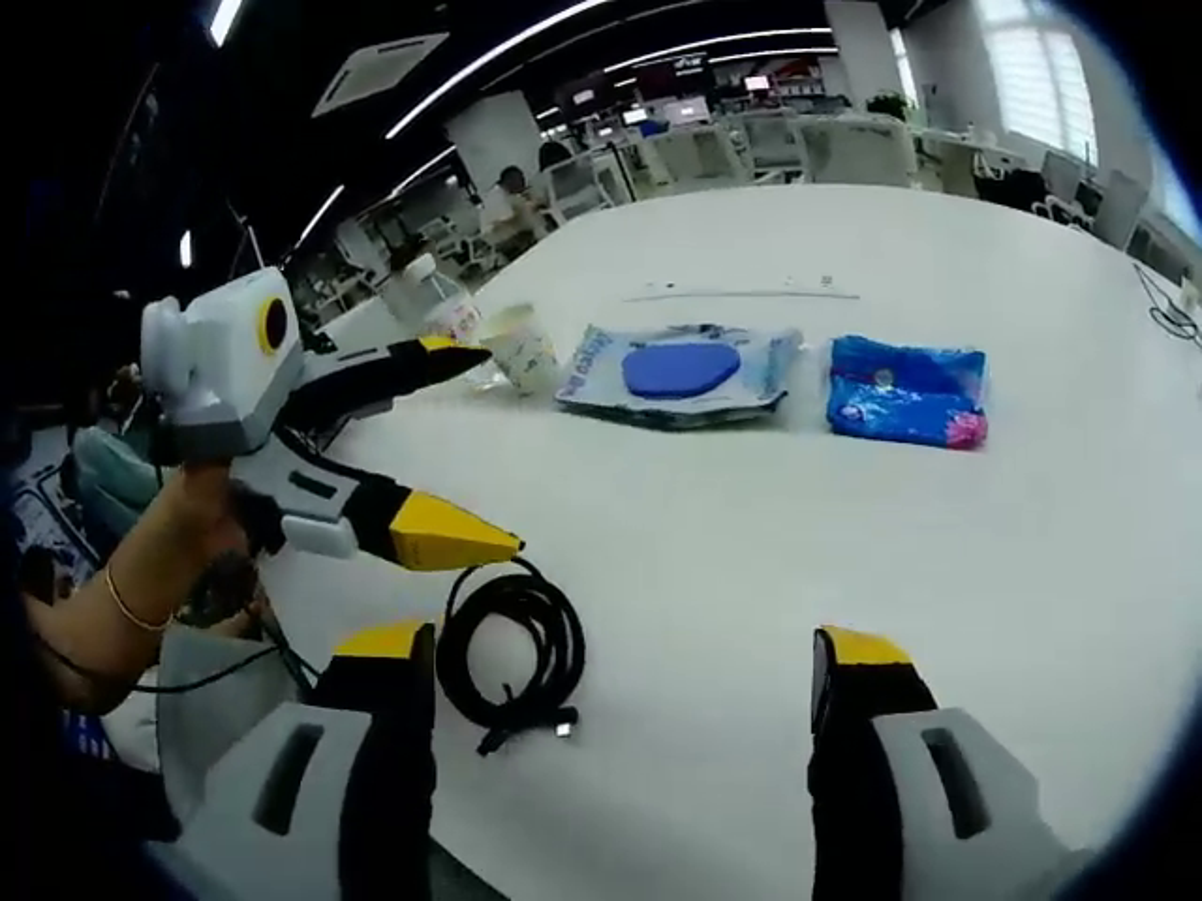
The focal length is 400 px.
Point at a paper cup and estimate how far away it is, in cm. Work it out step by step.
Pixel: (519, 342)
Edges: (497, 367), (549, 339)
Span in pixels = √((549 - 497)² + (367 - 339)²) = 59 px
True span ≈ 5.8 cm
Distance = focal length · true span / span in pixels = 400 · 5.8 / 59 = 39.3 cm
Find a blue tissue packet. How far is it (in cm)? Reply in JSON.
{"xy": [915, 395], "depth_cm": 23.1}
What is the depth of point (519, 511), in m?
0.303
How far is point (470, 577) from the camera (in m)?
0.276
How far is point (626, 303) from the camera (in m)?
0.485
